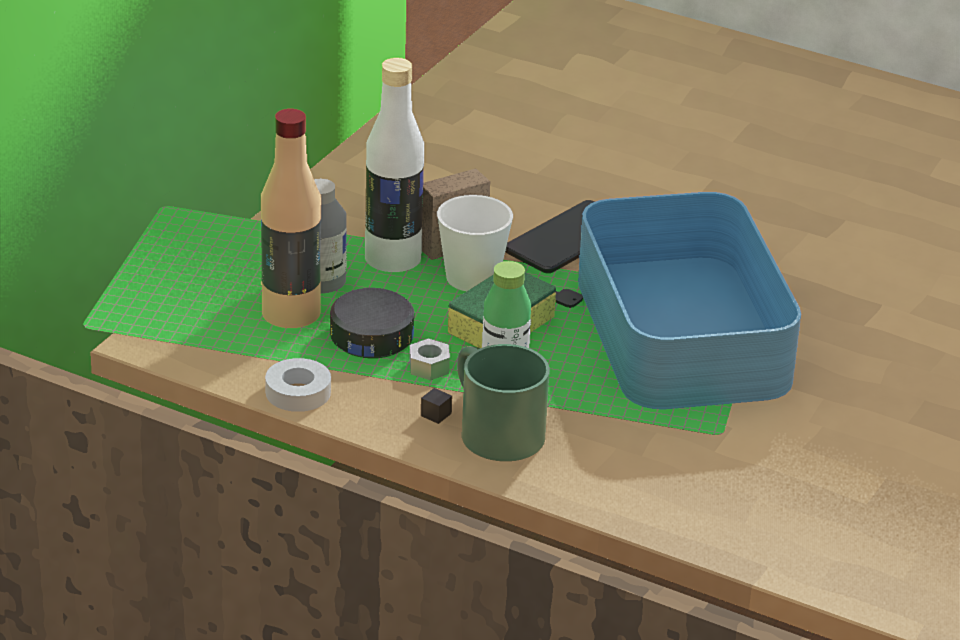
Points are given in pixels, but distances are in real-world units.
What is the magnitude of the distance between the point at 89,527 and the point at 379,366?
0.425 meters

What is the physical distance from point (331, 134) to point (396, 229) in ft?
2.323

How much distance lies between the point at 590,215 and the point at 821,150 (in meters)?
0.399

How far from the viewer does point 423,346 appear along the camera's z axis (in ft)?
8.936

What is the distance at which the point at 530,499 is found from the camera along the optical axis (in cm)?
255.3

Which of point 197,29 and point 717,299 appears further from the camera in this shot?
point 197,29

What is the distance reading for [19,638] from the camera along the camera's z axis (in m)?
2.530

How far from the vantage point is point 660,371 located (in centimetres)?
265.5

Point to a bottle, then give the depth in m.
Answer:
(394,176), 2.806 m

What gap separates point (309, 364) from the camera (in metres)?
2.691

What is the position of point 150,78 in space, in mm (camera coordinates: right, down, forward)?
(-373, -273, 3080)

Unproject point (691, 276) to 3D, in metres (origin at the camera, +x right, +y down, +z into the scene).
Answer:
(0.224, -0.046, 2.879)

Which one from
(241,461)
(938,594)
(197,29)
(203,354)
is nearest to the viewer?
(241,461)

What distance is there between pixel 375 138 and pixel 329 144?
73.7 centimetres

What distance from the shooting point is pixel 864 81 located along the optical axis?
3.259 m

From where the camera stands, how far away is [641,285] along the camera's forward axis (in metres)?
2.861

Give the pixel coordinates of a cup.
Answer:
(473, 238)

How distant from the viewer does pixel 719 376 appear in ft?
8.763

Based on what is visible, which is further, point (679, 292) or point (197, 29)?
point (197, 29)
